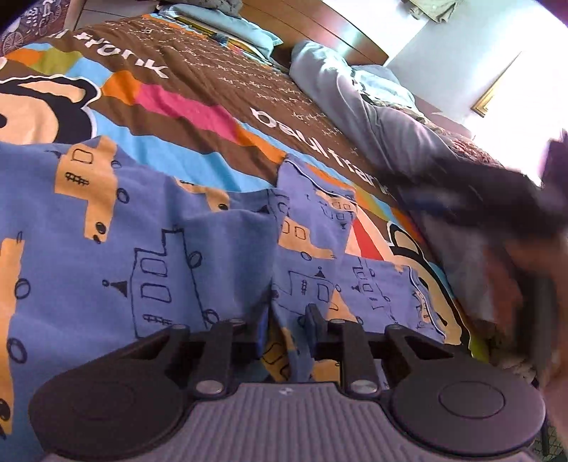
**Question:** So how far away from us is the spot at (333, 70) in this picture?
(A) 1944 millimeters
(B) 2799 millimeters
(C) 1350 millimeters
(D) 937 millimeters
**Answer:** (D) 937 millimeters

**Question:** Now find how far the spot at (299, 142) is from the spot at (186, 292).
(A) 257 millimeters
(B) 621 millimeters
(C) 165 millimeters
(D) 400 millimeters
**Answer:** (D) 400 millimeters

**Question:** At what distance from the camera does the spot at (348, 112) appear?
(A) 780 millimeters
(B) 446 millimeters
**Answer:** (A) 780 millimeters

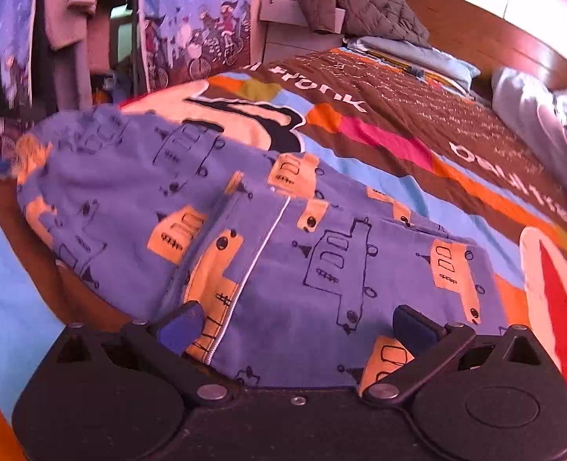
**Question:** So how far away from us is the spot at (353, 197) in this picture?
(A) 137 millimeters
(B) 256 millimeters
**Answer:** (B) 256 millimeters

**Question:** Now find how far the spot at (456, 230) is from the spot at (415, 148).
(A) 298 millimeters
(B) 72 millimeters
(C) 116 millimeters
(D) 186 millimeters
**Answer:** (D) 186 millimeters

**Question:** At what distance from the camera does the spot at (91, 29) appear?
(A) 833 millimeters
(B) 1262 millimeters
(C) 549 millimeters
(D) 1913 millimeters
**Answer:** (C) 549 millimeters

